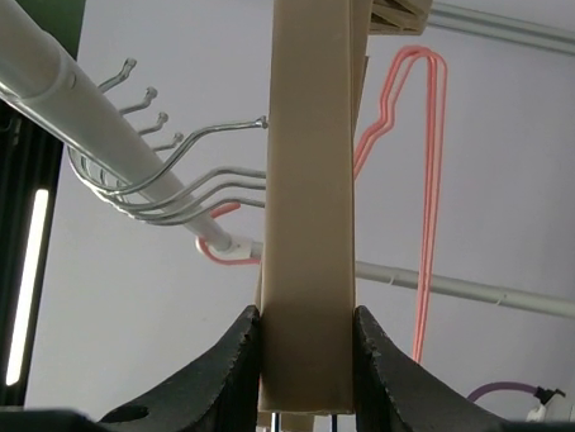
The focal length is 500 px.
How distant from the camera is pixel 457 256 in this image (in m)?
0.844

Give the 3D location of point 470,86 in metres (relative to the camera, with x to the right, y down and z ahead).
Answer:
(0.309, -0.218, 0.828)

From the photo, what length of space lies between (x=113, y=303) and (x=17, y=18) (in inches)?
32.11

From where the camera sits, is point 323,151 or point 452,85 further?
point 452,85

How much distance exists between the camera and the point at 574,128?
0.824 metres

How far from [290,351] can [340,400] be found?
0.063 ft

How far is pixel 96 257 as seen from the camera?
2.840ft

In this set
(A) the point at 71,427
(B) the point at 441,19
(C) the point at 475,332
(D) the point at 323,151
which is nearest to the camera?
(A) the point at 71,427

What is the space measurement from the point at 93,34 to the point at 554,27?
0.747 m

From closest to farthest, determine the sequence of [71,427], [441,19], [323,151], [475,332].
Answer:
1. [71,427]
2. [323,151]
3. [441,19]
4. [475,332]

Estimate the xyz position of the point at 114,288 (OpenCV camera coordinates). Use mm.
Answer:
(-296, 125, 867)

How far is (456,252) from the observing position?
2.767ft

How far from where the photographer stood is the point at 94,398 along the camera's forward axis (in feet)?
2.883

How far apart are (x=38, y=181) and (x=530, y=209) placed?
2.724m

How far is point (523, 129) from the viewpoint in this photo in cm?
82.8

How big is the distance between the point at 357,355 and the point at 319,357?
0.076 feet

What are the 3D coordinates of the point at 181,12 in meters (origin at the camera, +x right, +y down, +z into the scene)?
(-0.171, -0.331, 0.837)

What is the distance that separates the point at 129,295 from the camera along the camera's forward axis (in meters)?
0.867

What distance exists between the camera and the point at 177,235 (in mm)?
859

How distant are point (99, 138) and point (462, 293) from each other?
1.653ft

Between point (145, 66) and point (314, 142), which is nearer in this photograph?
point (314, 142)

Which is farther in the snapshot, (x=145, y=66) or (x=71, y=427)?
(x=145, y=66)

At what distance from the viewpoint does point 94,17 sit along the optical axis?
84.4cm
